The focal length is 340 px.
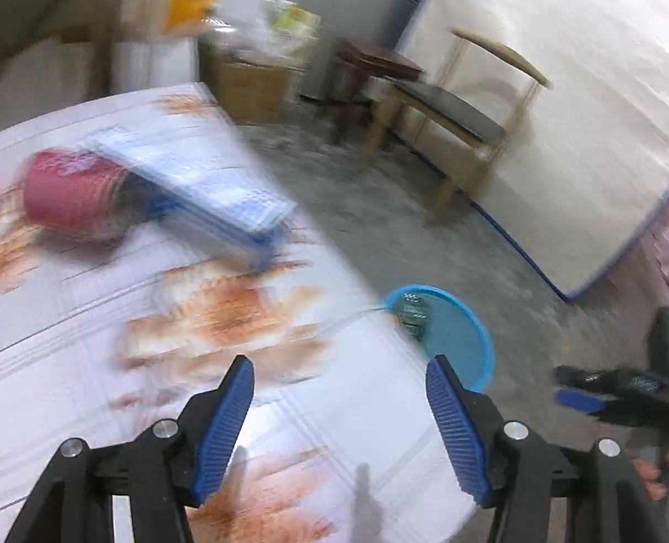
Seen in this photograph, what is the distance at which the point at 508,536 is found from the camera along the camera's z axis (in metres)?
0.042

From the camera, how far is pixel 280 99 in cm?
133.0

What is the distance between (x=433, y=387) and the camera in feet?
0.357

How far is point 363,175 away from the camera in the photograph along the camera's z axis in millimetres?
1317

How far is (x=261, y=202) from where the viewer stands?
22.3 centimetres

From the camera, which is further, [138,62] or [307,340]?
[138,62]

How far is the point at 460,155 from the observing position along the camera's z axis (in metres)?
1.429

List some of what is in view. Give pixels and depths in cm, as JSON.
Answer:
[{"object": "dark stool", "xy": [374, 69], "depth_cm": 116.6}, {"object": "wooden chair", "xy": [462, 113], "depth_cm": 104.0}]

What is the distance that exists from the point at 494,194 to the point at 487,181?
6.6 centimetres

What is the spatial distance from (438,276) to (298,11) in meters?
1.474

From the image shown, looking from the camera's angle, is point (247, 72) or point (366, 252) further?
point (247, 72)

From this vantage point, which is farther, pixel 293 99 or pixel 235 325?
pixel 293 99

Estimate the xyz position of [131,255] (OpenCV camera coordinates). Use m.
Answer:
(-0.152, -0.013, 0.223)

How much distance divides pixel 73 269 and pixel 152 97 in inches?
12.47

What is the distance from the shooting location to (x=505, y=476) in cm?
6.0

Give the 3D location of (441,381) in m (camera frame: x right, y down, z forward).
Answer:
(0.034, 0.035, 0.102)

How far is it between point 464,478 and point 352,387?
139 mm

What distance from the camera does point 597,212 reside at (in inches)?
40.65
